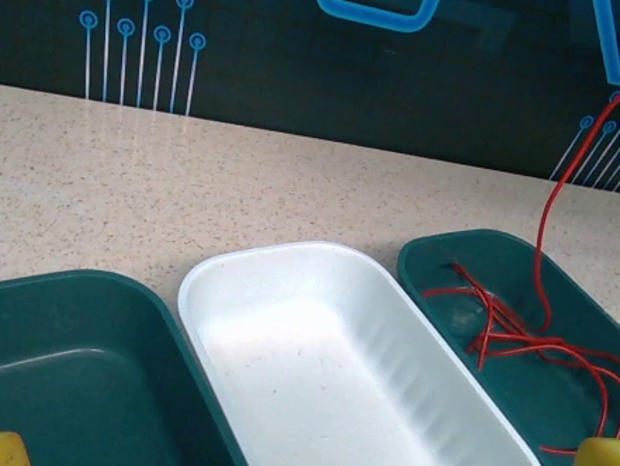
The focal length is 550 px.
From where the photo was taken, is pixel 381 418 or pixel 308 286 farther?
pixel 308 286

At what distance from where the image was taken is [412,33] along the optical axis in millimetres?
617

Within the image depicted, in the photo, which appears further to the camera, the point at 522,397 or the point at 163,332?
the point at 522,397

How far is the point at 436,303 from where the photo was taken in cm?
49.2

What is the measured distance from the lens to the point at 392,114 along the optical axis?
0.676 meters

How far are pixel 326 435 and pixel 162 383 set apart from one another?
4.54 inches

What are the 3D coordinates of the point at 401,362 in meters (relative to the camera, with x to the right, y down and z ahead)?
(0.066, 0.094, 0.395)

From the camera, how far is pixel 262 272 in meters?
0.400

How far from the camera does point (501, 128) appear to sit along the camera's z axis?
0.711 meters

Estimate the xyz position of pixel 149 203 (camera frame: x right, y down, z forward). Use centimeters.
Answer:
(-14.6, -2.7, 49.7)

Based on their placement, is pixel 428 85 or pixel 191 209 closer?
pixel 191 209

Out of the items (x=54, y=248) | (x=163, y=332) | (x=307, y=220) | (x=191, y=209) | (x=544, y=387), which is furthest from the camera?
(x=307, y=220)

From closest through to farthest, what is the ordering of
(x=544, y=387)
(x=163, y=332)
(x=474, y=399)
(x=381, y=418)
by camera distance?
(x=163, y=332) → (x=474, y=399) → (x=381, y=418) → (x=544, y=387)

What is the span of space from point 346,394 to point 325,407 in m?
0.021

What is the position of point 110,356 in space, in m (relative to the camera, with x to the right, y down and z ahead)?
(-0.132, 0.082, 0.354)

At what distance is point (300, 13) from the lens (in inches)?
23.05

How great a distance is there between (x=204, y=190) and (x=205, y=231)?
61mm

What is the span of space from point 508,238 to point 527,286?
0.155 feet

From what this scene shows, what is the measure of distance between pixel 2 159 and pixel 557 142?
0.657 meters

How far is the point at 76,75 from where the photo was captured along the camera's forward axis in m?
0.588

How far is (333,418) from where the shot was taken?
1.218 ft

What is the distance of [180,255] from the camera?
0.457 m

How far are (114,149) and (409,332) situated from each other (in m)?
0.345
